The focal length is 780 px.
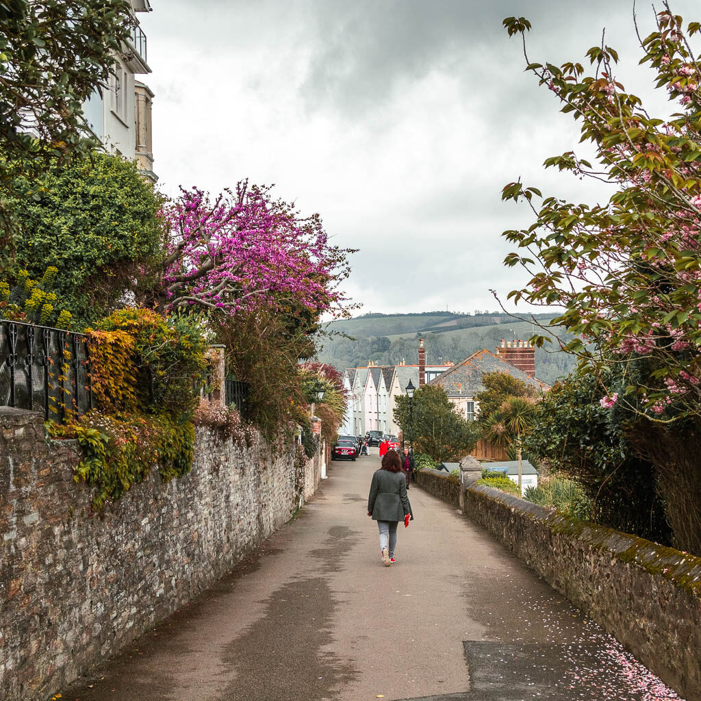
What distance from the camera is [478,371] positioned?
236 feet

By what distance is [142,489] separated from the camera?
830cm

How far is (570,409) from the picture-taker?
11.3 meters

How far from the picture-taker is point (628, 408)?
9.48 meters

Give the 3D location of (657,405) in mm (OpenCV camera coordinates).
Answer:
(3189, 572, 8094)

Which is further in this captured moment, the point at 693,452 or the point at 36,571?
the point at 693,452

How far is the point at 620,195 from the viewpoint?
21.1 ft

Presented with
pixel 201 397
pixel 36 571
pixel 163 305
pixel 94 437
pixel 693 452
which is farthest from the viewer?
pixel 163 305

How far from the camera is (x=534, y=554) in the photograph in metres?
12.0

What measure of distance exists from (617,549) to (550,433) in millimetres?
3919

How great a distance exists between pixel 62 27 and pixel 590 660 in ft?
23.6

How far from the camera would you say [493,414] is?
4662cm

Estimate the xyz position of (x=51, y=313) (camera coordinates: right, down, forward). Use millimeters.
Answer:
(-5060, -632, 13195)

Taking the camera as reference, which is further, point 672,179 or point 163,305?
point 163,305

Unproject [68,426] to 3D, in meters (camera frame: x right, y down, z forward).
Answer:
(-2.49, 0.67, 6.88)

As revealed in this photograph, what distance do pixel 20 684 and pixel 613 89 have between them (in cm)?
692

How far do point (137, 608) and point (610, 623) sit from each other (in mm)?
4832

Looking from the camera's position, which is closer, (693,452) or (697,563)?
(697,563)

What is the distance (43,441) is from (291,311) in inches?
607

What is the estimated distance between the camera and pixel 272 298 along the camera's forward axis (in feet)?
60.5

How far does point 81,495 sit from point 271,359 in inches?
381

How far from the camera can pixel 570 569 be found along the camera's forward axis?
9680 mm

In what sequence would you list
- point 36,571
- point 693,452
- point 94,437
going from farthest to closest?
1. point 693,452
2. point 94,437
3. point 36,571
